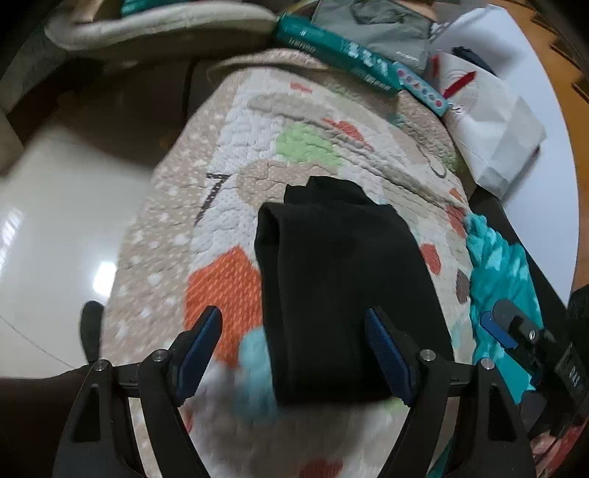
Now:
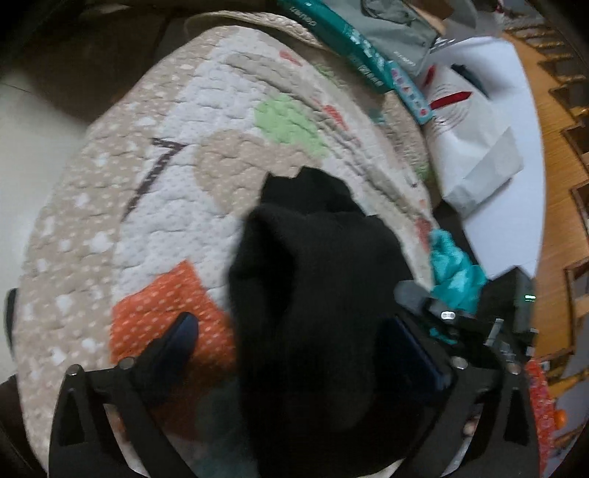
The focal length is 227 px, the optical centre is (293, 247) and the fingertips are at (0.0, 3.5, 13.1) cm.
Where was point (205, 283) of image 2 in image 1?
[251, 258]
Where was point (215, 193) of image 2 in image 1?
[253, 203]
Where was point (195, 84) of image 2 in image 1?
[228, 130]
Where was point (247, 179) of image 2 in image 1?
[275, 192]
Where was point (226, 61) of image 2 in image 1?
[247, 106]
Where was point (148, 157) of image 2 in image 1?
[206, 186]
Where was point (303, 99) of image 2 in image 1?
[315, 122]
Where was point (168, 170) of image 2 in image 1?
[220, 192]
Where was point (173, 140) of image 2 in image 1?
[221, 173]
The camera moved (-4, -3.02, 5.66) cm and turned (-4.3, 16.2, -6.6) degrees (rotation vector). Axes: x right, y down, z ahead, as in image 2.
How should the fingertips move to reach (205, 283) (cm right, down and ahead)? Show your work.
Match in image 1: (251, 258)
Lens distortion: small
With the camera's turn undone = (251, 258) rotated by (4.3, -16.2, 6.6) degrees = (179, 232)
Parallax in y = 232 − 283 = -51 px
Pixels from centre = 232 − 247 = -15 px
Depth = (focal length × move down − pixels from centre × move ahead) / parallax = (227 × (-3.02) − (-15) × 5.66) / (-51) = (-685.54 − (-84.9)) / (-51) = -600.64 / (-51) = 11.8 cm
Right of the camera ≈ -4.9 cm
Down from the camera ≈ 2.0 cm
Offset = (right, down, depth) − fingertips = (-4.9, 2.0, 11.8) − (0.0, 3.5, 13.1) = (-4.9, -1.5, -1.3) cm
Is that point where the fingertips would close? maybe
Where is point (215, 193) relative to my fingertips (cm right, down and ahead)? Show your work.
Match in image 1: (253, 203)
Lens distortion: too large to triangulate
Estimated depth ≈ 13.2 cm
Right of the camera ≈ -4.9 cm
Down from the camera ≈ -3.4 cm
Offset = (right, down, depth) − fingertips = (-4.9, -3.4, 13.2) − (0.0, 3.5, 13.1) = (-4.9, -6.9, 0.1) cm
Is that point where the fingertips would close? no
